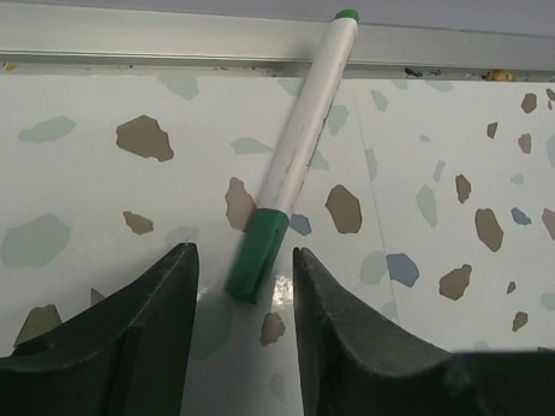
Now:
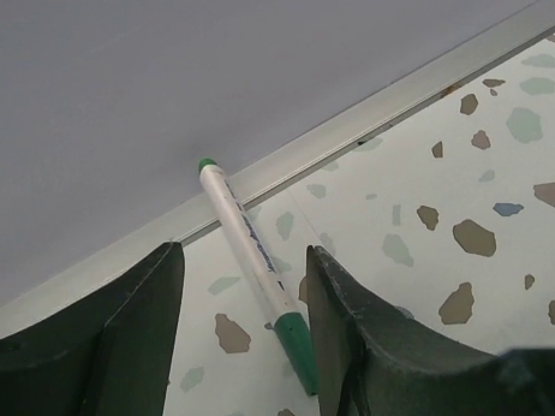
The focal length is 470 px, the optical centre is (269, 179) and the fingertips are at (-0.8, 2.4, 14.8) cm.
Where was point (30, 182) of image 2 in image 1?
out of view
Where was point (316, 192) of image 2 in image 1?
[378, 102]
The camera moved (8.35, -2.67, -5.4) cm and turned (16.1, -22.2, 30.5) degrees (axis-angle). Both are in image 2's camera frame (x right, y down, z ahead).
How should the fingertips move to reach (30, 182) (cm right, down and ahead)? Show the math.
Match in image 1: out of view, so can't triangulate
Estimated depth ≈ 21.2 cm
Right of the camera = (x - centre x) * depth / focal length = (30 - 269) * 21.2 / 470 = -10.8 cm
Down from the camera = (y - centre y) * depth / focal length = (182 - 179) * 21.2 / 470 = 0.1 cm
Offset = (right, down, depth) - fingertips = (-10.8, 0.1, 21.2) - (-0.8, 2.4, 14.8) = (-10.0, -2.3, 6.4) cm
Between the fingers? no
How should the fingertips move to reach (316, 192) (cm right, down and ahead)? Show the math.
Match in image 1: (378, 102)
Lens distortion: small
Without the rotation = (378, 102) rotated by (-16.1, 22.2, -30.5) degrees = (556, 125)
Parallax in x = 556 - 316 = 240 px
Pixels from centre = 556 - 269 = 287 px
Depth = (focal length * move right - pixels from centre * move ahead) / parallax = (470 * 8.35 - 287 * (-5.4)) / 240 = (3924.5 - (-1549.8)) / 240 = 5474.3 / 240 = 22.8 cm
Right of the camera = (x - centre x) * depth / focal length = (316 - 269) * 22.8 / 470 = 2.3 cm
Down from the camera = (y - centre y) * depth / focal length = (192 - 179) * 22.8 / 470 = 0.6 cm
Offset = (right, down, depth) - fingertips = (2.3, 0.6, 22.8) - (-0.8, 2.4, 14.8) = (3.1, -1.8, 8.0) cm
Between the fingers? no
